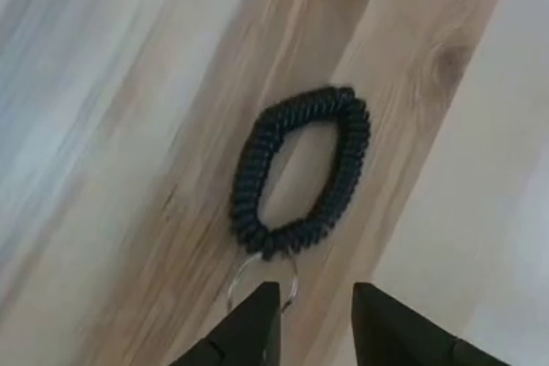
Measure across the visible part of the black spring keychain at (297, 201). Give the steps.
Physical span: about 3.7 cm
Endpoints: (235, 176), (338, 218)
Span in pixels = sqrt((338 - 235)^2 + (218 - 176)^2) = 111 px
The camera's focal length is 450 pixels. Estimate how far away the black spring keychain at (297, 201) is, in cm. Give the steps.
Distance from the camera = focal length * physical span / span in pixels = 450 * 3.7 / 111 = 15.0 cm
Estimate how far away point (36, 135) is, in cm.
12.3
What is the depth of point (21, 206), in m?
0.122
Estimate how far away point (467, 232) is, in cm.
16.7
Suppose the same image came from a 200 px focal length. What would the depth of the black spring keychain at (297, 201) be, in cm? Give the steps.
Distance from the camera = focal length * physical span / span in pixels = 200 * 3.7 / 111 = 6.7 cm
